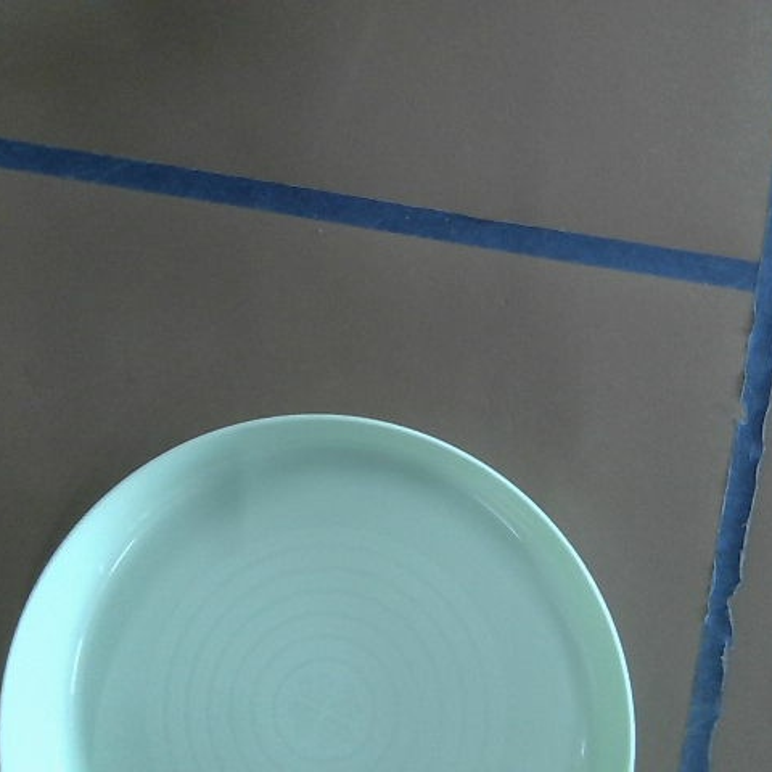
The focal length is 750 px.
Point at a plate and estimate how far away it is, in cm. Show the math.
Position in the image: (317, 594)
Edges: (32, 593), (599, 593)
Size in pixels = 599 − 32 = 567 px
True size ≈ 16.9 cm
Distance = focal length × true size ÷ size in pixels = 750 × 16.9 ÷ 567 = 22.4 cm
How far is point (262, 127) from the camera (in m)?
0.25
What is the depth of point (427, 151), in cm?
24.5
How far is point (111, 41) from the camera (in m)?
0.25
